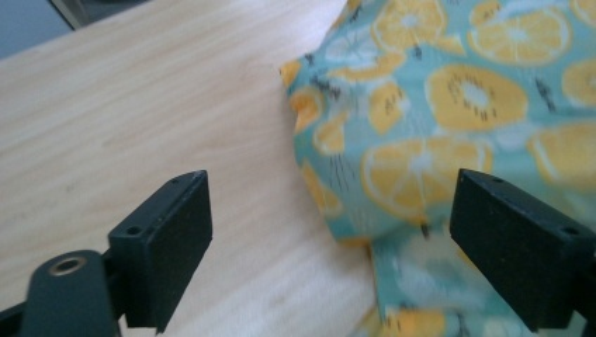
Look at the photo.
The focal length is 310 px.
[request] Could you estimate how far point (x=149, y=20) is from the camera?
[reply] About 13.2 in
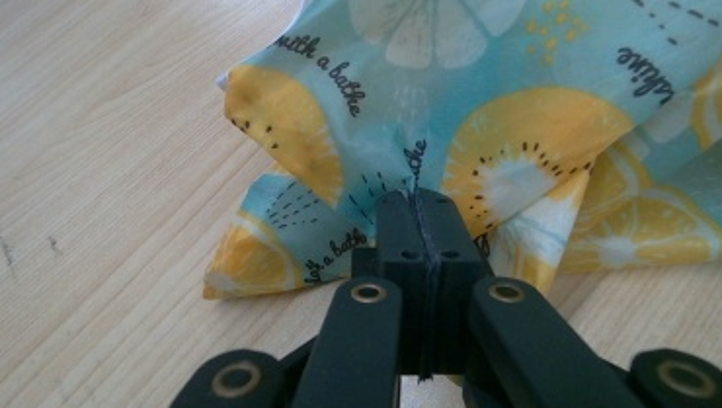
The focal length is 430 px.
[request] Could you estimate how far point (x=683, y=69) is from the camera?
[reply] About 4.2 in
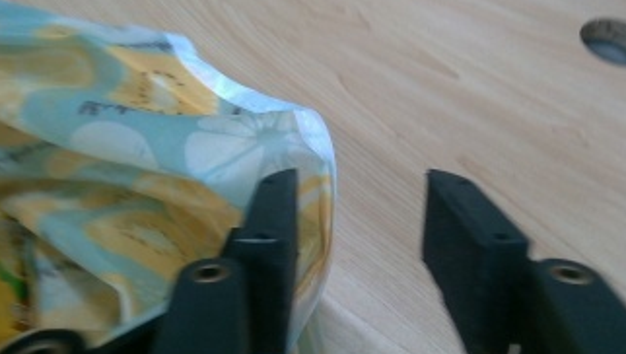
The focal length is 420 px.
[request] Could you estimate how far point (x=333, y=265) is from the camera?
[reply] About 7.9 in
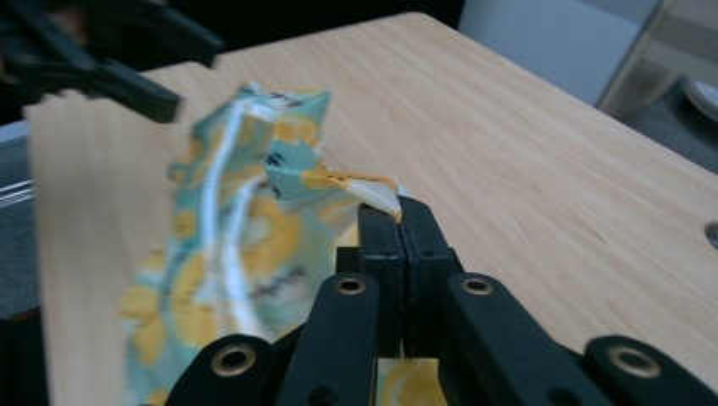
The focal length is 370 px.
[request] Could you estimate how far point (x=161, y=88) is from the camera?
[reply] About 7.9 in
